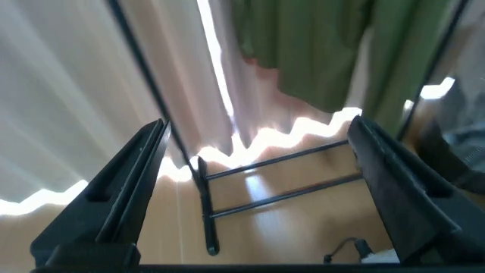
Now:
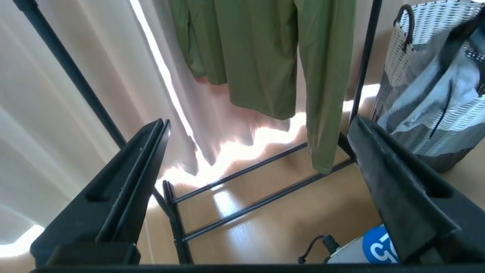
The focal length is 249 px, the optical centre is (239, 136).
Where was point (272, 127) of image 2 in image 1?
[313, 119]
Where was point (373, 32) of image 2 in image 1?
[453, 25]
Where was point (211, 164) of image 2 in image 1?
[246, 146]
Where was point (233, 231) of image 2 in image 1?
[260, 217]
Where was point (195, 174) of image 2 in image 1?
[229, 154]
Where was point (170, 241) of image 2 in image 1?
[198, 216]
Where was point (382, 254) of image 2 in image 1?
hidden
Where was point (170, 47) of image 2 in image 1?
[224, 24]
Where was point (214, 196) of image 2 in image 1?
[246, 179]
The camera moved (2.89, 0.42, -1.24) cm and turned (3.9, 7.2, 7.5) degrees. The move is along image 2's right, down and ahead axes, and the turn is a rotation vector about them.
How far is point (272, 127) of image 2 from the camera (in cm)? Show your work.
Same point in image 1: (313, 119)
Lens distortion: small
Without the rotation = (313, 119) rotated by (-3.9, -7.2, -7.5) degrees = (278, 129)
Shift in x = 278 − 272 = 6 px, too small to triangulate
Depth by eye ≈ 105.6 cm
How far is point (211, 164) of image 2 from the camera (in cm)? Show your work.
Same point in image 1: (246, 146)
Lens distortion: small
Without the rotation = (246, 146) rotated by (-3.9, -7.2, -7.5) degrees = (217, 164)
Shift in x = 217 − 211 = 6 px, too small to triangulate
Depth by eye ≈ 103.1 cm
